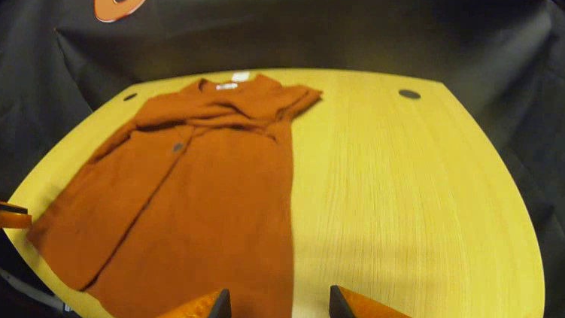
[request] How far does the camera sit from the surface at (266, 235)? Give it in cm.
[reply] 24.0 cm.
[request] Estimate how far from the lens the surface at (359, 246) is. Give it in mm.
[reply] 222 mm.
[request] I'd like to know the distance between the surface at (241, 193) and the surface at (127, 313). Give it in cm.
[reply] 21.4 cm.
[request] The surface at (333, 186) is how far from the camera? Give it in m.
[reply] 0.292 m.
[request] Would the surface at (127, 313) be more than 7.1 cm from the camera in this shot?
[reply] Yes.
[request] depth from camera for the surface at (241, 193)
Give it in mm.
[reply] 290 mm.
